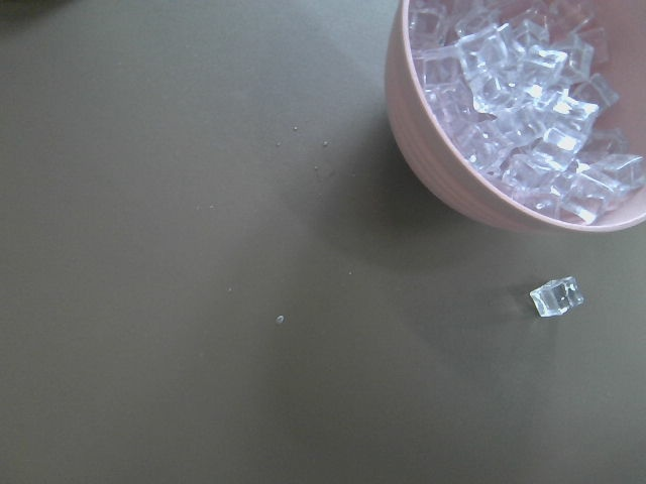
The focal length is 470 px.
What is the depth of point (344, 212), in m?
0.318
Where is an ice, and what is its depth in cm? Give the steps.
Pixel: (557, 296)
Edges: (550, 282), (565, 311)
Size in the image = sqrt((565 - 550)^2 + (311 - 282)^2) = 33 px
Physical size: about 2.5 cm
Depth = focal length * physical size / size in the image = 470 * 2.5 / 33 = 35.6 cm
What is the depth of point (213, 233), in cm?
29.2
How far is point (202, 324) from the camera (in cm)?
28.2
